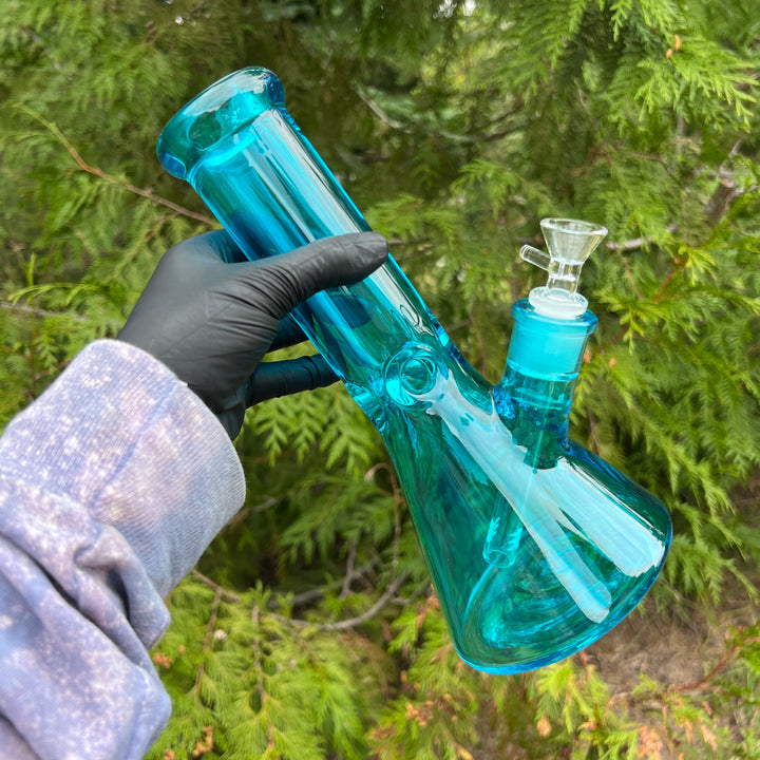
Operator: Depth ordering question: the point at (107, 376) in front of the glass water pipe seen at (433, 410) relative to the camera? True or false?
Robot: true
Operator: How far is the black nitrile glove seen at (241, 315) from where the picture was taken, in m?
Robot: I'd estimate 0.341 meters.
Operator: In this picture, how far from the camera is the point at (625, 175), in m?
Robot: 0.518 meters, roughly.
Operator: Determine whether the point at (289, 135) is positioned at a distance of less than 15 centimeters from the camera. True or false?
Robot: false
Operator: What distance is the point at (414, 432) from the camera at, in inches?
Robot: The camera is 14.1 inches from the point at (414, 432).
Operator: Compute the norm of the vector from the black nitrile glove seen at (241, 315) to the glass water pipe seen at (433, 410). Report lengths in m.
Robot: ~0.092 meters
